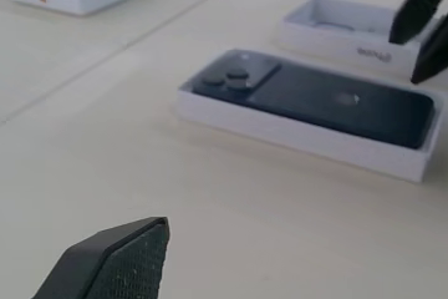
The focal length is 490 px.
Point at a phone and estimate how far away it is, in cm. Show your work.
Position in the image: (250, 80)
Edges: (206, 68), (430, 125)
Size in the image = sqrt((430 - 206)^2 + (125 - 68)^2) = 231 px
Physical size: about 16.1 cm
Depth = focal length * physical size / size in the image = 490 * 16.1 / 231 = 34.2 cm
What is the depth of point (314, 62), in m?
0.421
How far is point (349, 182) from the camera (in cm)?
29.1
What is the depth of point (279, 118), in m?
0.312
